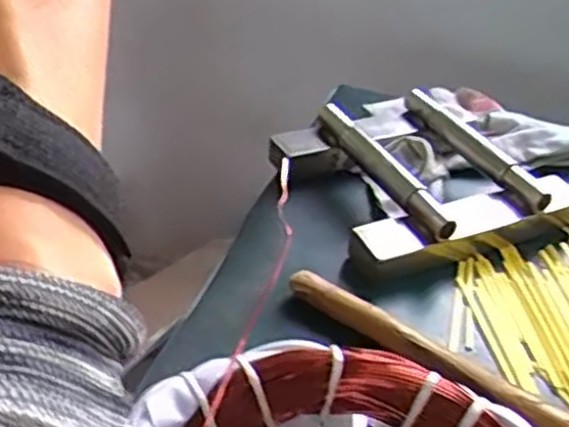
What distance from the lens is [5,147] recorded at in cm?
17.2

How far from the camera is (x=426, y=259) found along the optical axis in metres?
0.55

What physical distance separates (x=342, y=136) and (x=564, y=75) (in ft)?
1.33

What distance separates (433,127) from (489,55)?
43.6cm

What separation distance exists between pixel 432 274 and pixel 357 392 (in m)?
0.34

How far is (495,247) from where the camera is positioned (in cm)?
57.9

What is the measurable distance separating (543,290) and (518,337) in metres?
0.06

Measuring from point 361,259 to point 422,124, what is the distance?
0.19 metres

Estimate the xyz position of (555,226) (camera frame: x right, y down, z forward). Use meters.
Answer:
(0.225, 0.011, 0.605)

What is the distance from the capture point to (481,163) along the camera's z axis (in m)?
0.61

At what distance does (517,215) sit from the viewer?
57.5cm

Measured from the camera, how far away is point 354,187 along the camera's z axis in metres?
0.62

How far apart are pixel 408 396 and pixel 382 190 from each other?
0.38m

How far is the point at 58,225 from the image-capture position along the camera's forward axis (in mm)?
180

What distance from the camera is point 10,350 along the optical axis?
0.15 metres

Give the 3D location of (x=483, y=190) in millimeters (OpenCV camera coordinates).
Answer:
(167, -19, 614)

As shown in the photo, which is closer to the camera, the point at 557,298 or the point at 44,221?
the point at 44,221

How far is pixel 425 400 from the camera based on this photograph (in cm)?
21.3

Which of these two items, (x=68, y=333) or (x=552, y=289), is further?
(x=552, y=289)

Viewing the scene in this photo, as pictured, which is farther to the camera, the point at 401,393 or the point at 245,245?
the point at 245,245

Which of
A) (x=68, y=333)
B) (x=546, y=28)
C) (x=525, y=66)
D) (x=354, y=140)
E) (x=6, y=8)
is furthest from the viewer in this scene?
(x=525, y=66)

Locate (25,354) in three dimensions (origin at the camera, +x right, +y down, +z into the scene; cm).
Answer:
(-5.2, 2.8, 15.0)

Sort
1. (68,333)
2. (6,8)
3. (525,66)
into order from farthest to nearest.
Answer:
(525,66) > (6,8) > (68,333)
